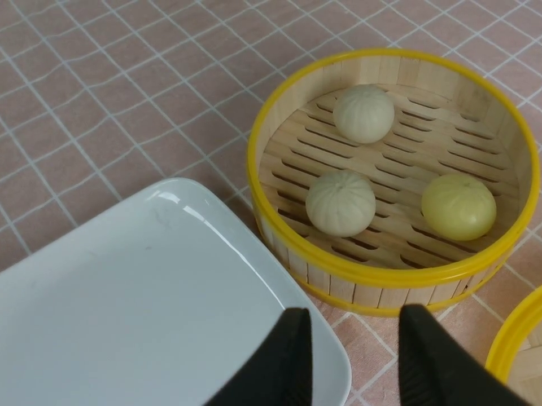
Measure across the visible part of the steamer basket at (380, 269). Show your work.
Actual size ≈ 21.8 cm
Edges: (253, 203), (537, 157)
Apparent size = √((537 - 253)² + (203 - 157)²) = 288 px
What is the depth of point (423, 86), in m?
0.48
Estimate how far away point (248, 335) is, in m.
0.38
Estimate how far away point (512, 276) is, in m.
0.41
